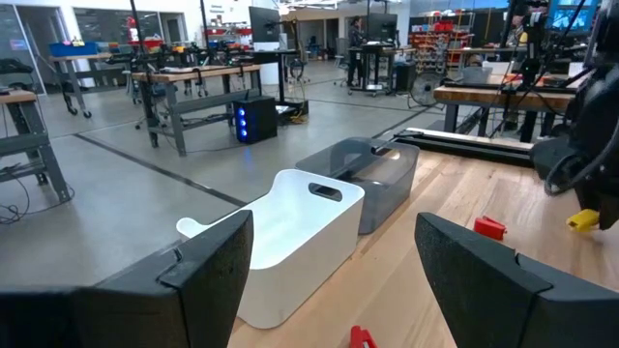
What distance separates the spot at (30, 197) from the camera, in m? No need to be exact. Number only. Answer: 2.6
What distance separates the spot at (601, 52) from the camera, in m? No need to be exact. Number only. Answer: 0.3
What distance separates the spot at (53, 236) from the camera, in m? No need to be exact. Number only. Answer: 2.0
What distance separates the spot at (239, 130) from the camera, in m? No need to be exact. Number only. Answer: 3.7
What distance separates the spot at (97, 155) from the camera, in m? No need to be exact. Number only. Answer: 3.5
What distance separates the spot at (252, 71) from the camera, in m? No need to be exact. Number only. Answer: 3.6
